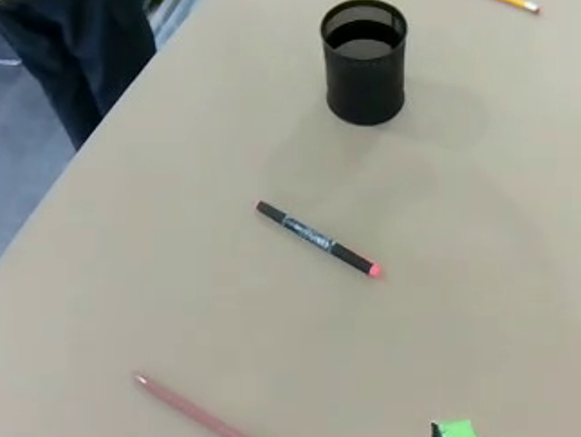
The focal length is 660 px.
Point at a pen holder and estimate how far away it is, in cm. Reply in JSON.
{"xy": [361, 31], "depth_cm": 62.5}
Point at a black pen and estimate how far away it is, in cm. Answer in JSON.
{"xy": [266, 208], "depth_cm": 62.3}
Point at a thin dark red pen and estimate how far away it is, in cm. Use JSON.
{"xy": [165, 394], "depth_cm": 56.6}
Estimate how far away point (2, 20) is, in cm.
122.5
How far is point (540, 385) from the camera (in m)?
0.513
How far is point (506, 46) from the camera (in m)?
0.670
